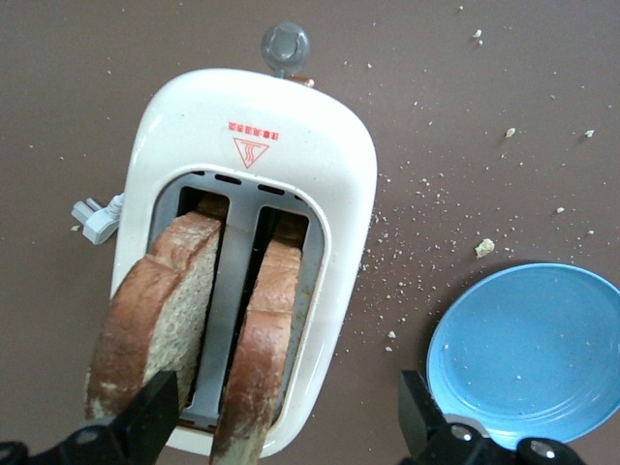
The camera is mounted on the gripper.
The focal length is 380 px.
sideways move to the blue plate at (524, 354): Right 219 mm
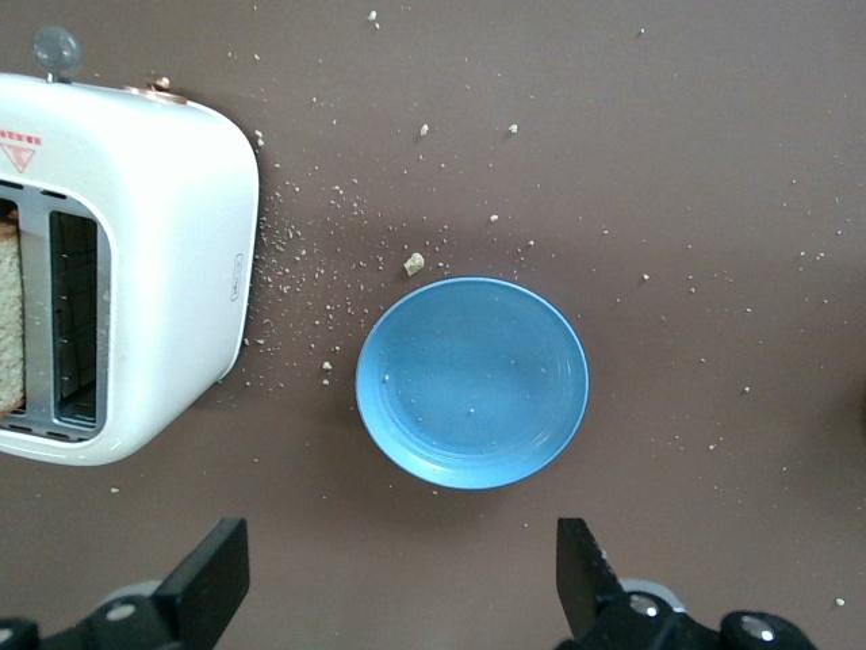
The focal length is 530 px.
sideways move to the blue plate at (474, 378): Right 42 mm
